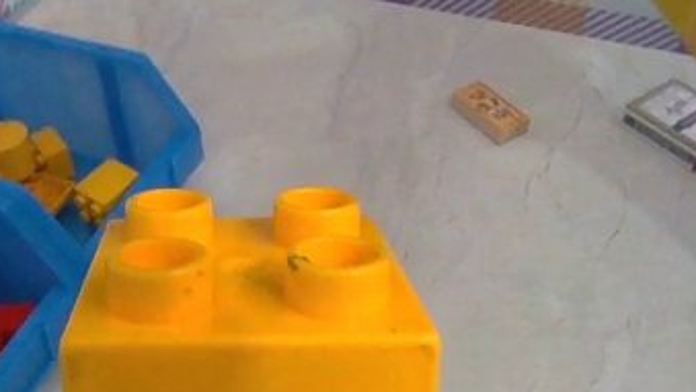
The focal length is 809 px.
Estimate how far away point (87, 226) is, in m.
0.596
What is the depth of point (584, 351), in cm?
49.5
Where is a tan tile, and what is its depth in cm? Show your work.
Location: (493, 107)
Edge pixels: (459, 88), (521, 136)
Apparent size = √((521 - 459)² + (136 - 88)²) = 78 px
True size ≈ 6.5 cm
Depth = focal length · true size / apparent size = 809 · 6.5 / 78 = 67.4 cm
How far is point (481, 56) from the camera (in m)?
0.718
